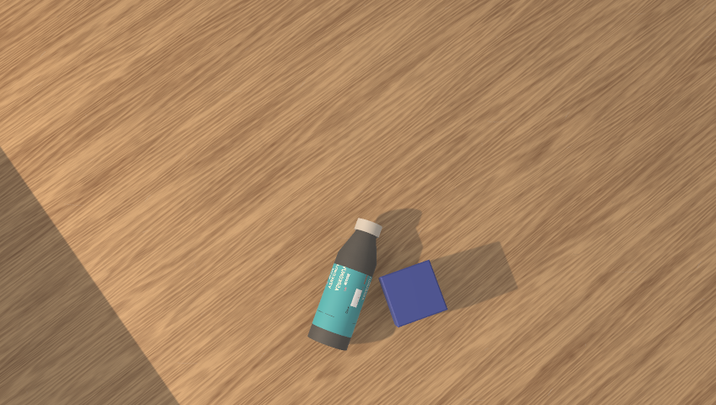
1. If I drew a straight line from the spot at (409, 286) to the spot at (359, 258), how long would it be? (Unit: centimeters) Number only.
6.3
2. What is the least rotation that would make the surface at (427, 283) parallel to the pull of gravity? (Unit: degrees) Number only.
90
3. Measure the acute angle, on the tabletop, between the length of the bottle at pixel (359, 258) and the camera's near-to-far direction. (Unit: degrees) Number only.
19
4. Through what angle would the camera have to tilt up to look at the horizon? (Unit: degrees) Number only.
80
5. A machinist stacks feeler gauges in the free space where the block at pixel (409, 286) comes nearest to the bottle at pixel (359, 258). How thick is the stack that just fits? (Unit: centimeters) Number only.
0.7
